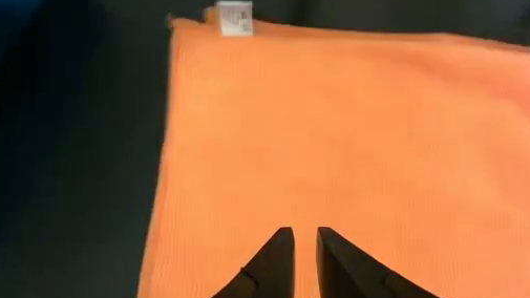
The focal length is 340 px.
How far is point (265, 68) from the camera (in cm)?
22.4
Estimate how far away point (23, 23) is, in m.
0.226
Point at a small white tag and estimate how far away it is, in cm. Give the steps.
Pixel: (234, 18)
Edges: (219, 18), (252, 18)
Apparent span = 252 - 219 = 33 px
Actual span ≈ 2.3 cm
Depth = focal length × actual span / apparent span = 340 × 2.3 / 33 = 23.7 cm
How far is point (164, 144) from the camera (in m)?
0.200
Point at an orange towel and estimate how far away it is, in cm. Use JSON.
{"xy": [378, 173], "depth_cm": 19.7}
